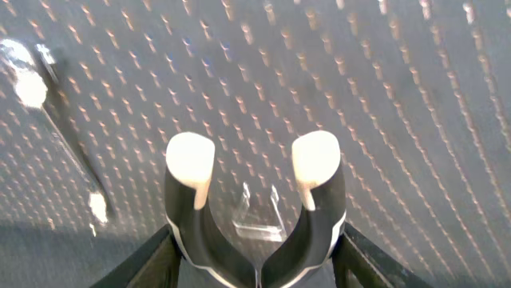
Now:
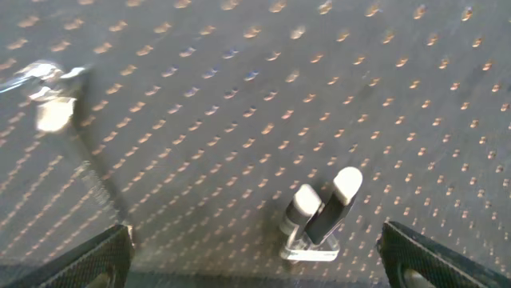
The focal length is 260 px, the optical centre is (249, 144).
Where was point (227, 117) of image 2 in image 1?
[183, 102]
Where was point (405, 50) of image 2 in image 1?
[341, 50]
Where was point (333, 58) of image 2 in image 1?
[277, 53]
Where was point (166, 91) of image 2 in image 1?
[127, 74]
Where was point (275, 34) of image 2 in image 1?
[223, 29]
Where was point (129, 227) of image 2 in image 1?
[101, 196]
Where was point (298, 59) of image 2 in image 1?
[245, 52]
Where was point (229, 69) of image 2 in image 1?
[183, 57]
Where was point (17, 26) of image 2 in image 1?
out of view
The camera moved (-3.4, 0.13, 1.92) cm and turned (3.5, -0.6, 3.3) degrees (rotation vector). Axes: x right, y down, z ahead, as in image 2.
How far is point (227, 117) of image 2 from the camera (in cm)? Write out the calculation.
Same point in image 1: (183, 102)
Lens distortion: small
Without the rotation = (183, 102) rotated by (-3.5, 0.6, -3.3) degrees = (185, 122)
Parallax in x = 185 - 227 = -42 px
Pixels from centre = 185 - 249 = -64 px
Depth = (focal length * move right - pixels from centre * move ahead) / parallax = (260 * (-3.4) - (-64) * 1.92) / (-42) = (-884 - (-122.88)) / (-42) = -761.12 / (-42) = 18.1 cm
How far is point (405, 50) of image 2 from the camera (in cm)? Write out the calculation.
Same point in image 1: (341, 50)
Lens distortion: small
Without the rotation = (341, 50) rotated by (-3.5, 0.6, -3.3) degrees = (337, 62)
Parallax in x = 337 - 405 = -68 px
Pixels from centre = 337 - 249 = 88 px
Depth = (focal length * move right - pixels from centre * move ahead) / parallax = (260 * (-3.4) - 88 * 1.92) / (-68) = (-884 - 168.96) / (-68) = -1052.96 / (-68) = 15.5 cm
